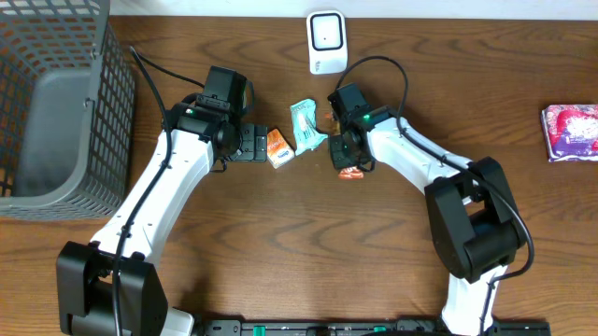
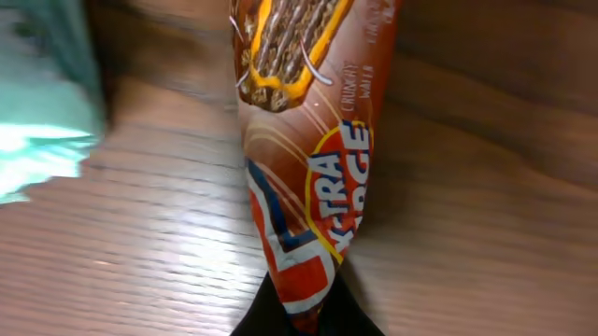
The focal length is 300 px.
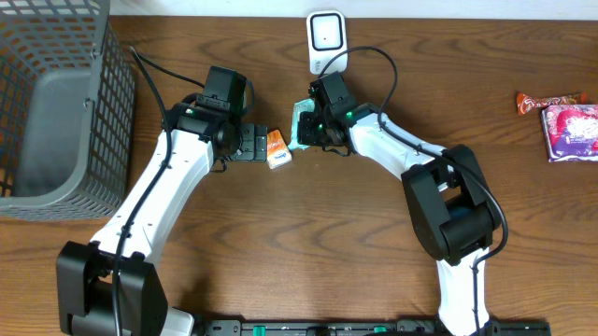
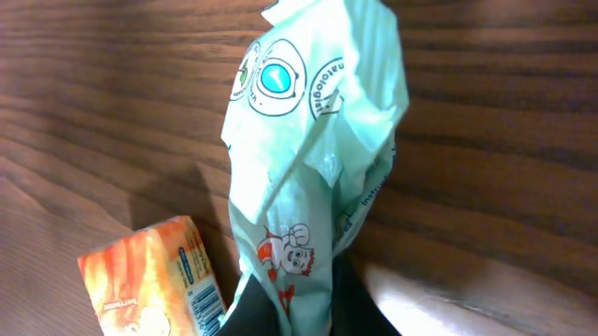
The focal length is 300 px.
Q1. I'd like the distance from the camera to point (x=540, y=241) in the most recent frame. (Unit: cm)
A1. 7.9 cm

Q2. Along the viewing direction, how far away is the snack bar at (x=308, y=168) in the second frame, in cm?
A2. 6.5 cm

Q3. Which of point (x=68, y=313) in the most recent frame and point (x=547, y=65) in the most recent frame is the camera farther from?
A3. Point (x=68, y=313) in the most recent frame

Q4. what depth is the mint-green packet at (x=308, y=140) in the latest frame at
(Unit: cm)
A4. 6.9 cm

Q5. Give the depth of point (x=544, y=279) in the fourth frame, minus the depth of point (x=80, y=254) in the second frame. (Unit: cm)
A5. -2.7 cm

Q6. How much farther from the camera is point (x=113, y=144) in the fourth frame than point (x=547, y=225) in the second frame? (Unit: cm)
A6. 4.9 cm

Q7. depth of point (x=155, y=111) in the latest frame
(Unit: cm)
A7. 13.5 cm

